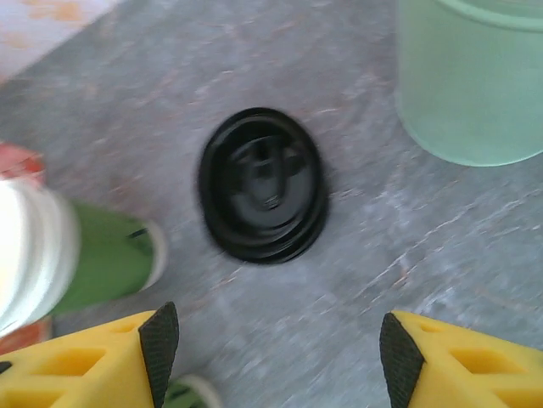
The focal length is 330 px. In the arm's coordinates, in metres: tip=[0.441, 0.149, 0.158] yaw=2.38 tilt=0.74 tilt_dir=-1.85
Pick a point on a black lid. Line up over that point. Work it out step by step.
Black lid: pixel (260, 178)
Going straight down, the gripper lands at: (358, 289)
Offset right in the picture ≈ -0.053 m
Offset up in the picture ≈ 0.073 m
Picture right, in the arm's axes = (cos(yaw), sin(yaw)) = (cos(2.38), sin(2.38)) = (-0.724, 0.690)
Picture up, in the arm's axes = (-sin(yaw), cos(yaw)) = (-0.690, -0.724)
Move = offset right × picture right + offset up × picture up = -0.053 × (-0.724, 0.690) + 0.073 × (-0.690, -0.724) = (-0.012, -0.089) m
New position = tip + move = (0.441, 0.149) + (-0.012, -0.089) = (0.429, 0.060) m
Distance to move = √((-0.012)² + (-0.089)²) = 0.090 m
Lined up before the move (within 0.02 m)? 0.090 ≥ 0.02, so no
